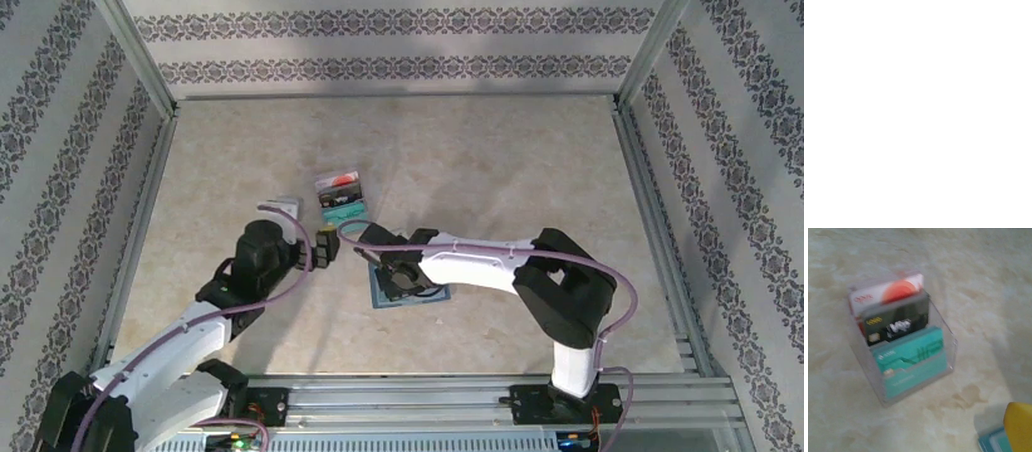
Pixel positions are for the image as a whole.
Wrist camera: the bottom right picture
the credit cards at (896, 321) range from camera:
0.24 metres
